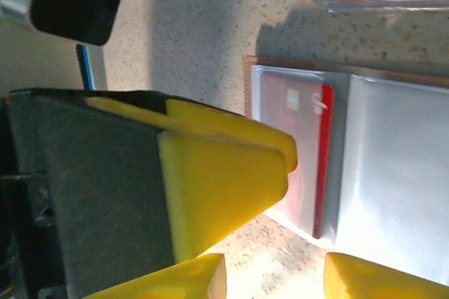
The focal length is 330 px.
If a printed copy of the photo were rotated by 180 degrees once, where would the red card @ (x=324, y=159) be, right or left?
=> Left
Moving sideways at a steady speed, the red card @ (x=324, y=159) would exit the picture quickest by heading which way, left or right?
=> Right
